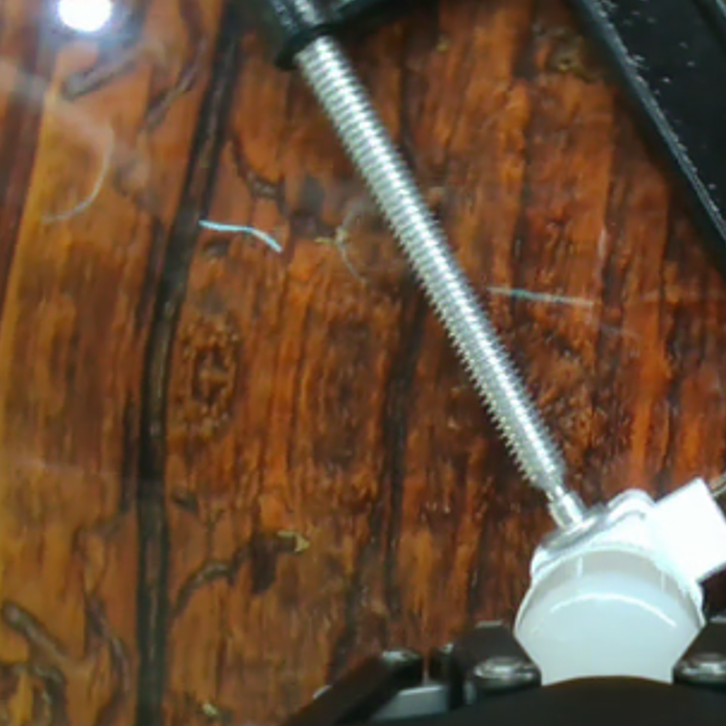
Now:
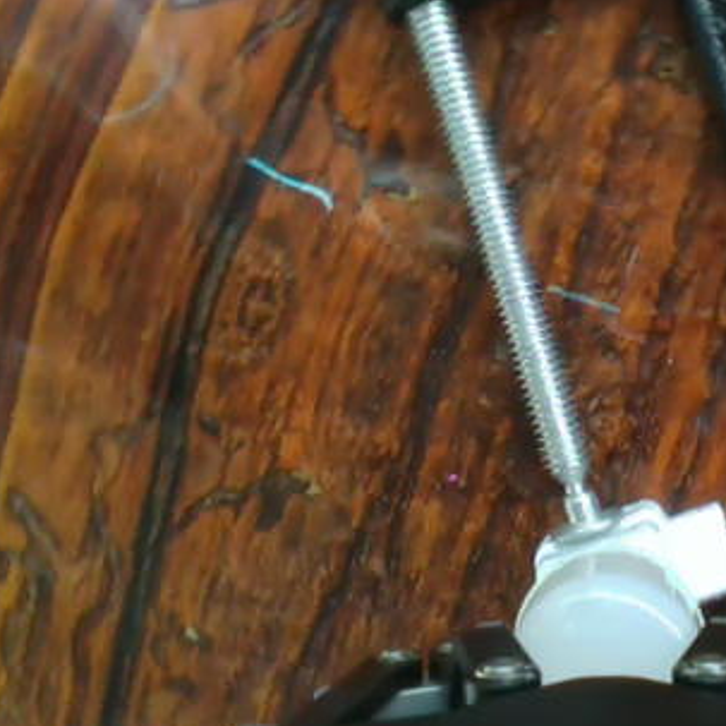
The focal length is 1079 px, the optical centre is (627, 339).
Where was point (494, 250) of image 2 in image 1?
[430, 273]
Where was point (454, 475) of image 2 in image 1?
[436, 503]
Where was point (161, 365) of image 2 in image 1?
[127, 452]
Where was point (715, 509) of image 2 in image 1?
[699, 485]
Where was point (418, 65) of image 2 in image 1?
[317, 106]
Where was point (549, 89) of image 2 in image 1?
[454, 103]
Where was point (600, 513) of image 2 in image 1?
[585, 512]
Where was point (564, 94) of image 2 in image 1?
[469, 105]
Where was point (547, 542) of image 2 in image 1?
[540, 551]
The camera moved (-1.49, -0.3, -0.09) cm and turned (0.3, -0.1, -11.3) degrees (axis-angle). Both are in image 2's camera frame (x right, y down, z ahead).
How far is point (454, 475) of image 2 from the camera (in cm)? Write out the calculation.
Match in image 1: (436, 503)
Lens distortion: small
With the camera's turn undone = (436, 503) rotated by (-0.3, 0.1, 11.3) degrees = (409, 468)
Parallax in x = 409 - 454 = -45 px
Pixels from centre = 409 - 627 = -218 px
Depth = (focal length · move right - pixels from centre · move ahead) / parallax = (1079 · (-1.49) - (-218) · (-0.09)) / (-45) = (-1607.71 - 19.62) / (-45) = -1627.33 / (-45) = 36.2 cm
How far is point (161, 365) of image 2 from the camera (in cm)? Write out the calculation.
Match in image 1: (127, 452)
Lens distortion: small
With the camera's turn undone = (127, 452) rotated by (-0.3, 0.1, 11.3) degrees = (116, 358)
Parallax in x = 116 - 161 = -45 px
Pixels from centre = 116 - 627 = -511 px
Depth = (focal length · move right - pixels from centre · move ahead) / parallax = (1079 · (-1.49) - (-511) · (-0.09)) / (-45) = (-1607.71 - 45.99) / (-45) = -1653.7 / (-45) = 36.7 cm
